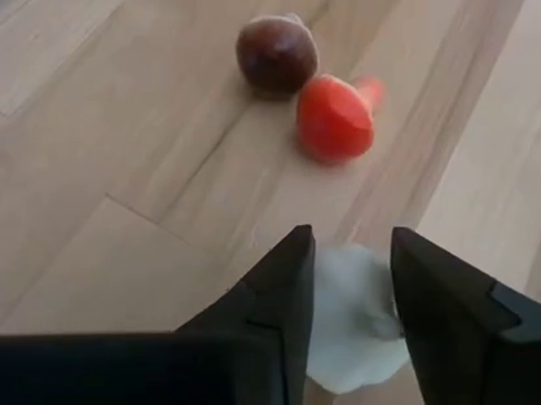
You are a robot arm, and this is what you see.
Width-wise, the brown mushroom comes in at 2.6 cm.
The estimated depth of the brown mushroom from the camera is 13.2 cm.
